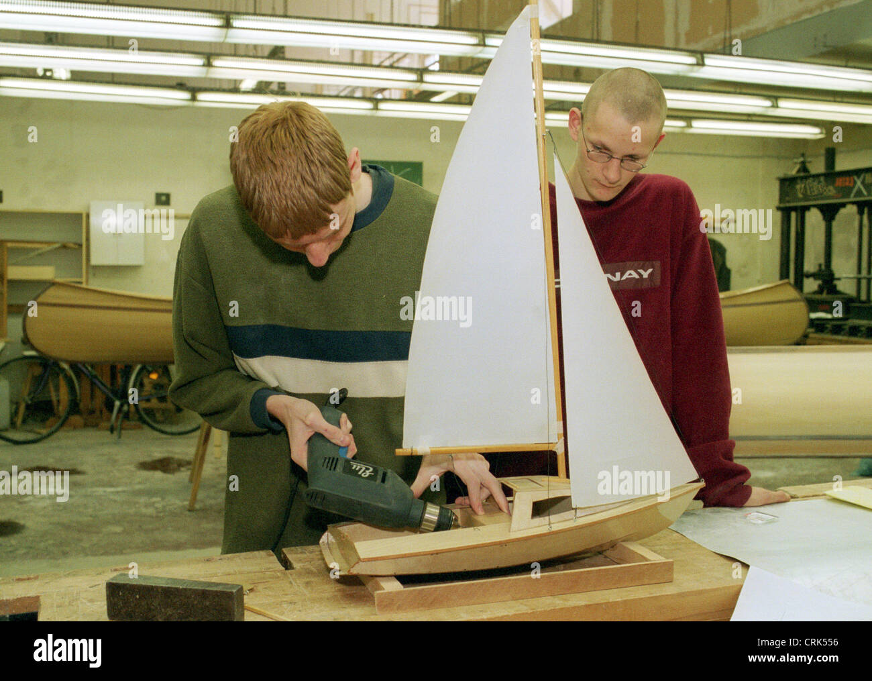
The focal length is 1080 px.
Of the man wearing glasses at (659, 270) and the dark abrasive block at (173, 599), is the latter farther from the camera? Return JSON.
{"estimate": false}
Which of the wooden boat hull at (496, 537) and the eyeglasses at (609, 157) is the camera farther from? Return JSON.
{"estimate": "eyeglasses"}
closer to camera: pixel (636, 99) or pixel (433, 423)? Return JSON.
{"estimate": "pixel (433, 423)"}
What distance is pixel (584, 518) from the camera at? I need it in feet. Return JSON.
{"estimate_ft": 6.1}
Is pixel (524, 278) less than 10 ft out from the lens? Return JSON.
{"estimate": true}
